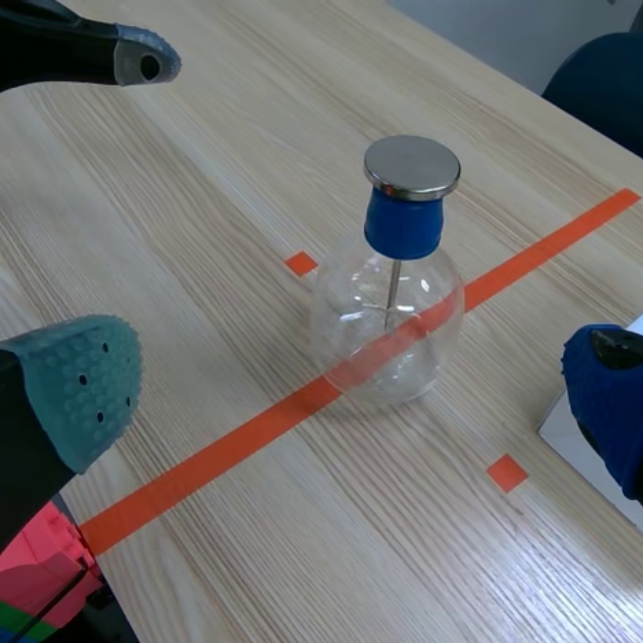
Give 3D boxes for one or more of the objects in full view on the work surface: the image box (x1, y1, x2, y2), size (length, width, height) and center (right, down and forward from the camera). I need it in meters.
- clear glass bottle: [311, 136, 463, 404]; [0.086, 0.065, 0.157]; [0.039, -0.014, 0.305] m

